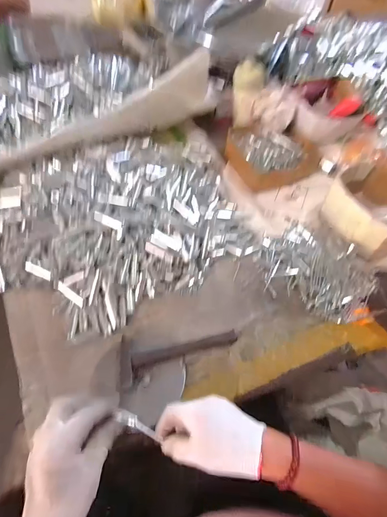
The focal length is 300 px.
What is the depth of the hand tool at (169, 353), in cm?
44.6
